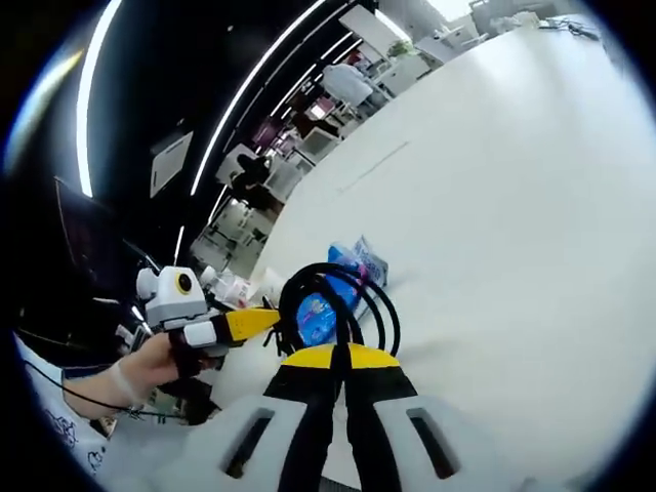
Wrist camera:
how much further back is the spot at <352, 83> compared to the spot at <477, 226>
About 186.5 centimeters.
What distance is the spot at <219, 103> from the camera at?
Estimated at 297.3 centimeters.
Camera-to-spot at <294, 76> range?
Estimated at 407.6 centimeters.
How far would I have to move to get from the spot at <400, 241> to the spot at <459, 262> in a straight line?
~9.9 centimeters
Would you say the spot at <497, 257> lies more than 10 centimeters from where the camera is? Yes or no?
Yes
